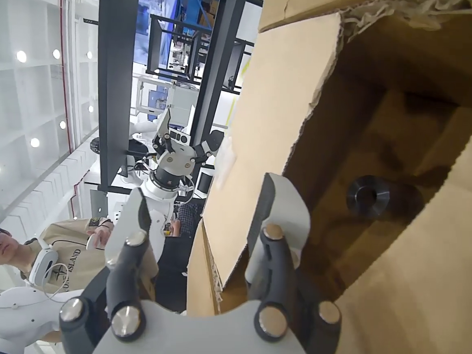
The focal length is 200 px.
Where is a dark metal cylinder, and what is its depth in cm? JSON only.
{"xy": [373, 197], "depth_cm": 16.6}
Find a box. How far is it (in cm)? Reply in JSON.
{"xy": [353, 91], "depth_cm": 20.3}
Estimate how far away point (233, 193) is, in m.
0.194
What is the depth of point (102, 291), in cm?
6.8
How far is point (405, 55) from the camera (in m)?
0.106
